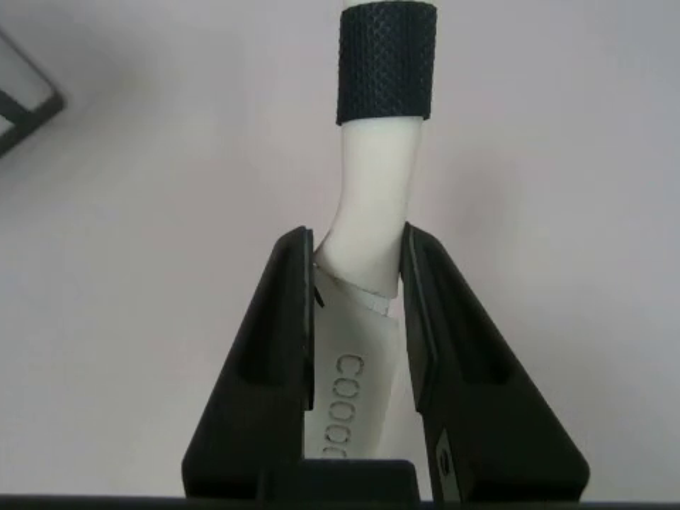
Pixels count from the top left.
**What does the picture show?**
Two dark gripper jaws are around a white, slender object with a black textured band, against a plain pale background.

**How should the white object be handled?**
Grip it gently but firmly so it doesn't slip or get damaged.

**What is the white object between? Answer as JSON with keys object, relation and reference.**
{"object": "white object", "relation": "between", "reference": "dark gripper jaws"}

**How far away does the point at (439, 121) sit from the point where this was shot (m)?**
Measured from the camera, the point at (439, 121) is 0.319 m away.

**what is distance of the point at (72, 121) to the camera
In m, please.**
From where the picture was taken, the point at (72, 121) is about 0.302 m away.

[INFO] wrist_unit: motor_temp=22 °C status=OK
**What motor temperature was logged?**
22 °C

